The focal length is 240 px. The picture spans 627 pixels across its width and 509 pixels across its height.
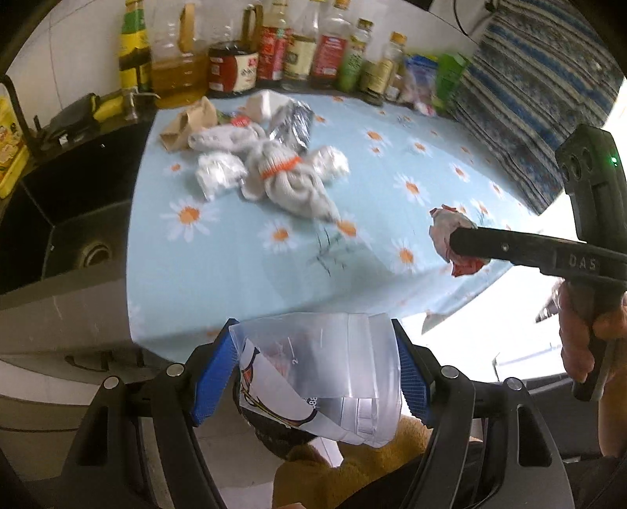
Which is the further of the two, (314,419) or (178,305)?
(178,305)

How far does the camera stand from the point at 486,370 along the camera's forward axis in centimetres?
110.7

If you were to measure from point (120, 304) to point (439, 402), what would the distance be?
0.25m

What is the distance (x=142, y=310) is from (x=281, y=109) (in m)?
0.28

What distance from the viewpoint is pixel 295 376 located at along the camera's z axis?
82mm

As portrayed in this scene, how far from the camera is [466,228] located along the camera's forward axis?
0.448 ft

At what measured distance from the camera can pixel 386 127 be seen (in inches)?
16.57

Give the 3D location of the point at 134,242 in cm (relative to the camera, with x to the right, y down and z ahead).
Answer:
(-18.7, -2.0, 20.1)

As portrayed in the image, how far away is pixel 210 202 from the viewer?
245 millimetres

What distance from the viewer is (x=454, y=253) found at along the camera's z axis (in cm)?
14.7

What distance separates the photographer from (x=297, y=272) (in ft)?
0.75

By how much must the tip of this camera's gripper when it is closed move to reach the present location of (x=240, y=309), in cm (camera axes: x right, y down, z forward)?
(-6.3, 0.7, 6.9)

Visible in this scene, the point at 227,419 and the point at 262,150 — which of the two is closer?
the point at 262,150

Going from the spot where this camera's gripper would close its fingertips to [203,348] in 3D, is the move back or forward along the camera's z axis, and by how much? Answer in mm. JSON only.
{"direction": "back", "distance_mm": 44}

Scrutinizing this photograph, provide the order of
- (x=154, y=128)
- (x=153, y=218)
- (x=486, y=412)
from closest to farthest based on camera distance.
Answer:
1. (x=486, y=412)
2. (x=153, y=218)
3. (x=154, y=128)

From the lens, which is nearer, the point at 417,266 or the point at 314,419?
the point at 314,419

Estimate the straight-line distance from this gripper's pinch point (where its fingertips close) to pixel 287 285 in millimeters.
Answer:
93

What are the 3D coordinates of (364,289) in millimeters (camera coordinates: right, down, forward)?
(50, 28, 237)

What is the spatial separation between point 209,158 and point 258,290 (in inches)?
5.86

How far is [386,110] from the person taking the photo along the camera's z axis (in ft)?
1.54

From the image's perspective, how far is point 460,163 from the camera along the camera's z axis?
0.43m

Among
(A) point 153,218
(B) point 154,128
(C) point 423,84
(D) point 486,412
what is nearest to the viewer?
(D) point 486,412

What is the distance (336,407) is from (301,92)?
552mm

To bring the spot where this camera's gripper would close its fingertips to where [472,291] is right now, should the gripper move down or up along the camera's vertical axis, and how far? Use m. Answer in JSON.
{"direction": "down", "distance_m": 0.064}

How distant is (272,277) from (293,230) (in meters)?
0.06

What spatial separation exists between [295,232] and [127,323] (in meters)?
0.19

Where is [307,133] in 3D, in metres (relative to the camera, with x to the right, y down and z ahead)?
(-0.009, -0.162, 0.275)
